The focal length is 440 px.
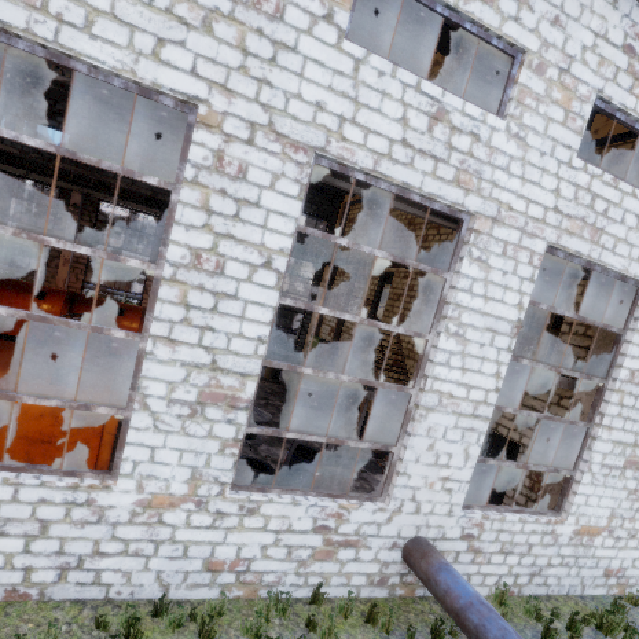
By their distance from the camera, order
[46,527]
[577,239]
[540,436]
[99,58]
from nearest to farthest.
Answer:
[99,58] → [46,527] → [577,239] → [540,436]

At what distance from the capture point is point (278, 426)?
1480cm

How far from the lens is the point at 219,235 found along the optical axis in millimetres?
5910

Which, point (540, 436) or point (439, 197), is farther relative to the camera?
point (540, 436)

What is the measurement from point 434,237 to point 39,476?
1541 centimetres

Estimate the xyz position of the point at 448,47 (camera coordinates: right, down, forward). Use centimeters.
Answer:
(276, -583, 1009)

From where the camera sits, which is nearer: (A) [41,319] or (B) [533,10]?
(A) [41,319]

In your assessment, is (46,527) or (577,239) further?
(577,239)

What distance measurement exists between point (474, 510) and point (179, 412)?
6.09 m

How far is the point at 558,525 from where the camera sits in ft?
30.3

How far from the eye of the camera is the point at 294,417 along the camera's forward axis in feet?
54.1

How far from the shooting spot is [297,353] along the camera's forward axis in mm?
26238

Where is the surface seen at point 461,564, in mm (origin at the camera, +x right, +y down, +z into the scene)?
(2755, 4806, 8401)

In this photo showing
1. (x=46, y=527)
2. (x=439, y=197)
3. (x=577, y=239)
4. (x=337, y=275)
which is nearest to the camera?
(x=46, y=527)

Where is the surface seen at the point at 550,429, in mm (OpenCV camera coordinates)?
(5745, 2788, 11082)

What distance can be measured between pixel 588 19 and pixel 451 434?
709 centimetres

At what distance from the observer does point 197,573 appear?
21.1ft

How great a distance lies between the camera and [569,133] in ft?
25.5

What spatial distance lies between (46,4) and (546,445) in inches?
492

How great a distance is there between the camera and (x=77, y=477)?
5775mm

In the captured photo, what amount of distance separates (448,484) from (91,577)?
6027 mm

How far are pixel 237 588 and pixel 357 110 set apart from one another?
746 centimetres

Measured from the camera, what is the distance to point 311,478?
937 cm
